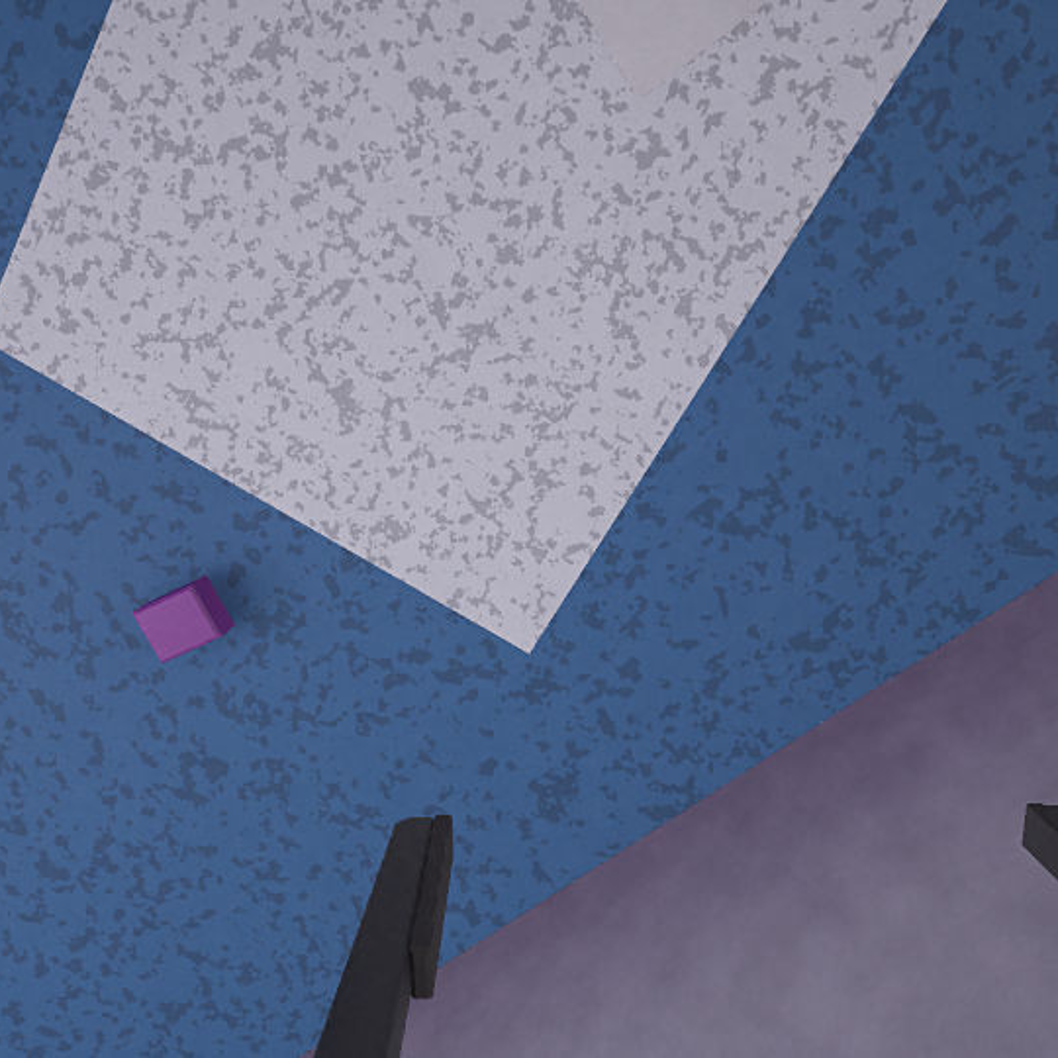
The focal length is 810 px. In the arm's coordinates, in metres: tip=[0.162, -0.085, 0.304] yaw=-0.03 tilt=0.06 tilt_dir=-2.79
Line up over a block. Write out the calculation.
Block: at (185, 620)
Where the gripper would land: (616, 461)
Offset right in the picture ≈ -0.200 m
Offset up in the picture ≈ -0.068 m
Picture right, in the arm's axes = (cos(yaw), sin(yaw)) = (cos(-0.03), sin(-0.03)) = (1.000, -0.030)
Picture up, in the arm's axes = (-sin(yaw), cos(yaw)) = (0.030, 1.000)
Move = offset right * picture right + offset up * picture up = -0.200 * (1.000, -0.030) + (-0.068) * (0.030, 1.000) = (-0.202, -0.062) m
Target = tip + move = (0.162, -0.085) + (-0.202, -0.062) = (-0.040, -0.147) m
Length of the move = sqrt((-0.202)^2 + (-0.062)^2) = 0.211 m
Lined up already (within 0.02 m)? 0.211 >= 0.02, so no
